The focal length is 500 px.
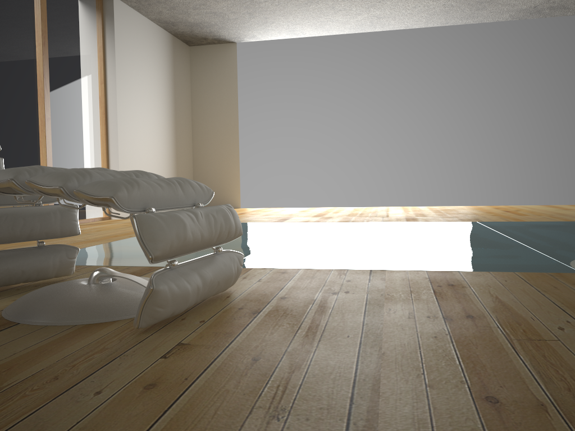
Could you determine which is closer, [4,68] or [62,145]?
[4,68]

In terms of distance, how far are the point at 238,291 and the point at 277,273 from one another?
0.35 metres

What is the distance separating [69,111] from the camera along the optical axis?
491 centimetres

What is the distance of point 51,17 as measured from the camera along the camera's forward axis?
4.66m

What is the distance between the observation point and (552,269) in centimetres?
201

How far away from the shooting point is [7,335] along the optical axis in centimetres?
126

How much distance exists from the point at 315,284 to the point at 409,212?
4.10 metres

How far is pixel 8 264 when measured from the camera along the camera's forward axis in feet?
5.82

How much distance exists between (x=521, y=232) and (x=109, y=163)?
165 inches

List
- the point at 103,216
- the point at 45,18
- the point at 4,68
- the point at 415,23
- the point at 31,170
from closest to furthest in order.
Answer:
the point at 31,170
the point at 4,68
the point at 45,18
the point at 103,216
the point at 415,23

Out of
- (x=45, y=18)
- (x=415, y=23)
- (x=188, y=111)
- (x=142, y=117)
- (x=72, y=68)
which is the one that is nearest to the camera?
(x=45, y=18)

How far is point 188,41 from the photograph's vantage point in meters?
7.25

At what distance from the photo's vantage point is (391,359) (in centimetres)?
103

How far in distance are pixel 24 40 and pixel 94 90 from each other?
3.42 feet

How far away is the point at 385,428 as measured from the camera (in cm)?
75

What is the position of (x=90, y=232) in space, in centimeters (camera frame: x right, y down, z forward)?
(-159, 26, 402)

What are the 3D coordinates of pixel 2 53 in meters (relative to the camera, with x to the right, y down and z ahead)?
(-2.33, -1.20, 4.06)

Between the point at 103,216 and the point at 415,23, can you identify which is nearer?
the point at 103,216

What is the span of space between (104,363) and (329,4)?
5.54m

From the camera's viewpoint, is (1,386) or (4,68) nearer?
(1,386)

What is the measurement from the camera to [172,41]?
271 inches

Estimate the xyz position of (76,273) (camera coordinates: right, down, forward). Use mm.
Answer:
(-910, 313, 2148)

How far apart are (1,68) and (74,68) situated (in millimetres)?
998
